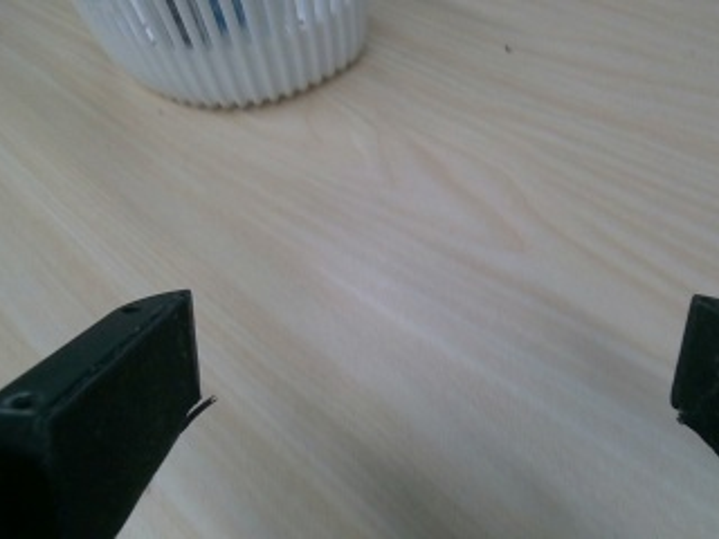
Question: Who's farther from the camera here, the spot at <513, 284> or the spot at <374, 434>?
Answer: the spot at <513, 284>

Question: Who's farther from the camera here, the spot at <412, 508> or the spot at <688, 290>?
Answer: the spot at <688, 290>

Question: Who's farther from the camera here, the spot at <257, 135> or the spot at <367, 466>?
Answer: the spot at <257, 135>

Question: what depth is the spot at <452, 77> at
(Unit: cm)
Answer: 22.9cm

